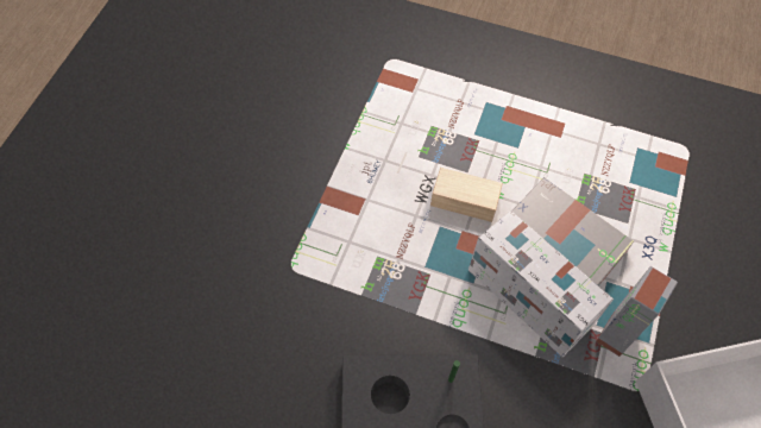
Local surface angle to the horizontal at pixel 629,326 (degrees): 90 degrees
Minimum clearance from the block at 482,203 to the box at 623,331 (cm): 15.0 centimeters
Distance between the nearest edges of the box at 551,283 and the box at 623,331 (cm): 0.9 centimeters
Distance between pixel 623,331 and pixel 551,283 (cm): 7.8 centimeters
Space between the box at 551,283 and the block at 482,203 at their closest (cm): 2.5 centimeters
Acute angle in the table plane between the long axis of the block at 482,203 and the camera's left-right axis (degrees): 16 degrees
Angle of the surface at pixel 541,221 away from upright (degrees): 90 degrees
